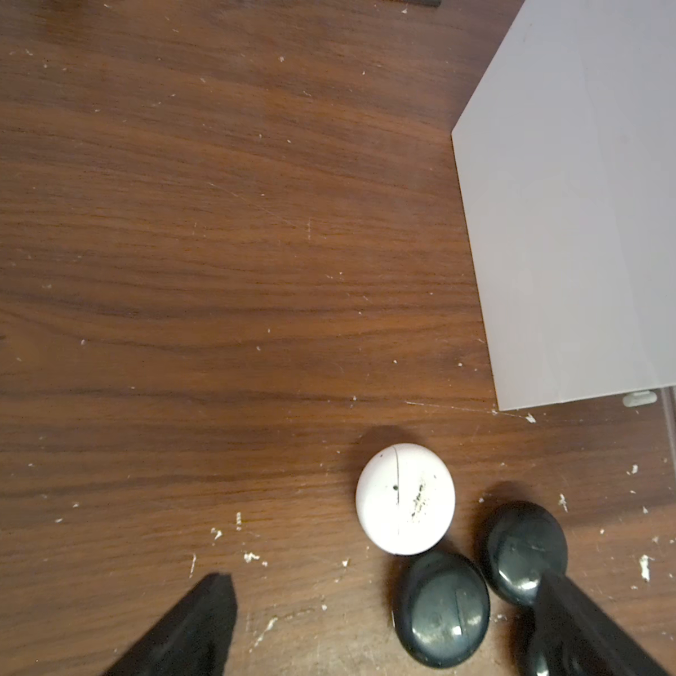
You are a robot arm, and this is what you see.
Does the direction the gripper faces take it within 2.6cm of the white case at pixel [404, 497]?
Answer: no
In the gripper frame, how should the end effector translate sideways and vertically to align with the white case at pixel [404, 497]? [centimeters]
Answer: 1.1cm to the right, 4.6cm down
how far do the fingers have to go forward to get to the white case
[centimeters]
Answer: 7.0cm
